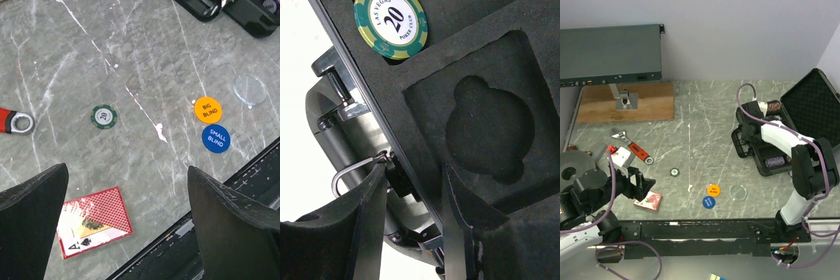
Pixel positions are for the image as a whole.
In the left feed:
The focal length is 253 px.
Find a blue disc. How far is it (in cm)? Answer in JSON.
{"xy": [215, 137], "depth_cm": 41.0}
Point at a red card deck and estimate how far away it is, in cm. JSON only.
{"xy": [94, 220], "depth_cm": 32.0}
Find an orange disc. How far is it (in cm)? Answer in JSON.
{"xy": [208, 109], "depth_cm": 42.2}
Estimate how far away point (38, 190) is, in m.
0.105
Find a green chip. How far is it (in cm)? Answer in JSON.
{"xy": [103, 117], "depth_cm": 38.5}
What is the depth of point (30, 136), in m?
0.357
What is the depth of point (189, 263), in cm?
34.5
